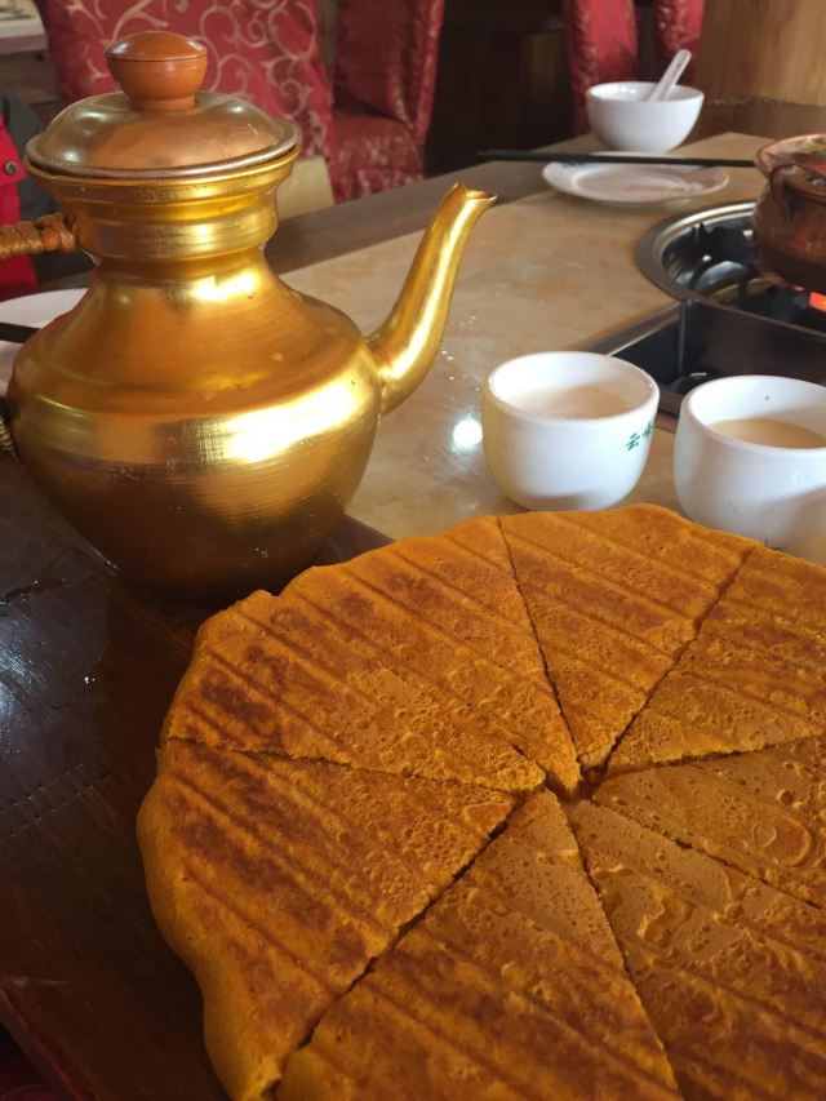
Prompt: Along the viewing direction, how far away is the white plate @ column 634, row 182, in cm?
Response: Its depth is about 115.3 centimetres.

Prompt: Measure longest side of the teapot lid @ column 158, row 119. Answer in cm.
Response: My estimate is 10.9 centimetres.

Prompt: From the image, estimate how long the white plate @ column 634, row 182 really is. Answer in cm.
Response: It comes to about 13.9 centimetres.

